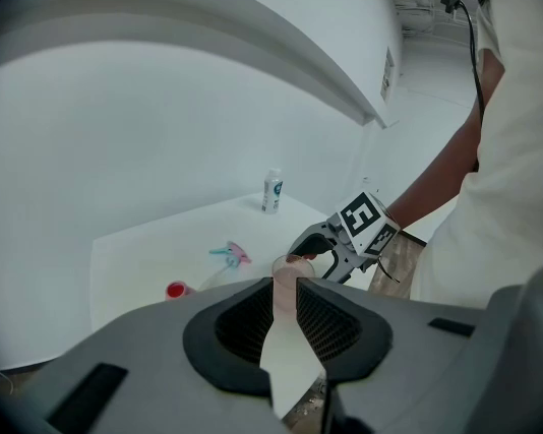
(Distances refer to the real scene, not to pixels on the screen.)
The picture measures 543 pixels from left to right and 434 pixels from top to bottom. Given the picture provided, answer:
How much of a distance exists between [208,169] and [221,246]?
327 mm

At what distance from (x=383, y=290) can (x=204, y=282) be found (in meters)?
1.505

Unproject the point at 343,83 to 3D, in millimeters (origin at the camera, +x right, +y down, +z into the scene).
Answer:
(456, -880, 732)

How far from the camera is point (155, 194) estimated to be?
18.85 inches

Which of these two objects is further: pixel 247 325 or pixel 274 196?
pixel 274 196

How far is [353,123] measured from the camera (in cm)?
120.5

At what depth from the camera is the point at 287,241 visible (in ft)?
1.587

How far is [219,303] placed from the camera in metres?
0.078

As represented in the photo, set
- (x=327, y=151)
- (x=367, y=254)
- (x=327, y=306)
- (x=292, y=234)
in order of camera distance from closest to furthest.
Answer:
1. (x=327, y=306)
2. (x=367, y=254)
3. (x=292, y=234)
4. (x=327, y=151)

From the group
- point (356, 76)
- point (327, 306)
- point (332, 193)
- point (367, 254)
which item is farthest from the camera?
point (332, 193)

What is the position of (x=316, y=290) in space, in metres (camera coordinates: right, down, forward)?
(0.028, 0.048, 0.092)

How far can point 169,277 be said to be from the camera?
0.320m

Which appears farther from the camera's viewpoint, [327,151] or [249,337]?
[327,151]

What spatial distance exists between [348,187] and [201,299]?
6.773 feet

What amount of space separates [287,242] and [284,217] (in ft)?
0.495

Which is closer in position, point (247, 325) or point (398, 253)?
point (247, 325)

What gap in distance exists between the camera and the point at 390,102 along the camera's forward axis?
1346 millimetres

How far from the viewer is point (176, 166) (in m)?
0.488

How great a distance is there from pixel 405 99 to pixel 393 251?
6.862 ft

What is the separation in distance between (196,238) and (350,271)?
41.3cm

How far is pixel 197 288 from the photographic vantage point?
31.4cm

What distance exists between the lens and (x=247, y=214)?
585mm

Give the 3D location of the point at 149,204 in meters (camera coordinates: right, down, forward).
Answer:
(-0.435, -0.036, 0.480)
